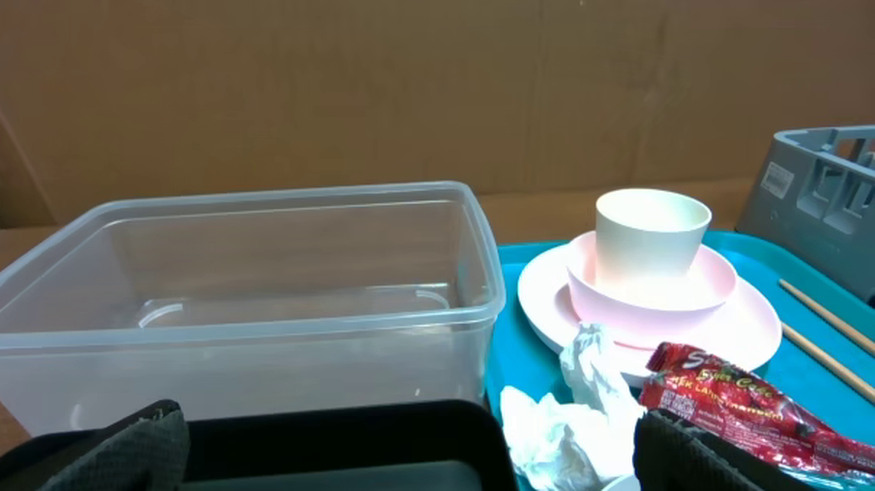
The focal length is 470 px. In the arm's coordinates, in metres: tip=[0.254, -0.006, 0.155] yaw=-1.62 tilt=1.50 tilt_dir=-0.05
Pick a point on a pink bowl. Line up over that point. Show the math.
Pink bowl: at (651, 316)
Going straight down, the gripper lands: below the picture
Error right in the picture ≈ 0.153 m
Error up in the picture ≈ 0.185 m
Picture right, in the arm's axes = (cos(yaw), sin(yaw)) = (cos(-1.62), sin(-1.62)) = (-0.049, -0.999)
Picture up, in the arm's axes = (-sin(yaw), cos(yaw)) = (0.999, -0.049)
Move = error right × picture right + error up × picture up = 0.153 × (-0.049, -0.999) + 0.185 × (0.999, -0.049) = (0.177, -0.162) m
Target = tip + move = (0.254, -0.006) + (0.177, -0.162) = (0.431, -0.168) m
Length of the move = √(0.177² + (-0.162)²) = 0.240 m
Already lined up (within 0.02 m)? 0.240 ≥ 0.02, so no
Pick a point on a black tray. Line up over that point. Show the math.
Black tray: at (340, 470)
Going straight down, the gripper lands: below the picture
Error right in the picture ≈ -0.048 m
Error up in the picture ≈ 0.109 m
Picture right, in the arm's axes = (cos(yaw), sin(yaw)) = (cos(-1.62), sin(-1.62)) = (-0.049, -0.999)
Picture up, in the arm's axes = (-sin(yaw), cos(yaw)) = (0.999, -0.049)
Move = error right × picture right + error up × picture up = -0.048 × (-0.049, -0.999) + 0.109 × (0.999, -0.049) = (0.111, 0.043) m
Target = tip + move = (0.254, -0.006) + (0.111, 0.043) = (0.365, 0.037) m
Length of the move = √(0.111² + 0.043²) = 0.119 m
Already lined up (within 0.02 m)? 0.119 ≥ 0.02, so no
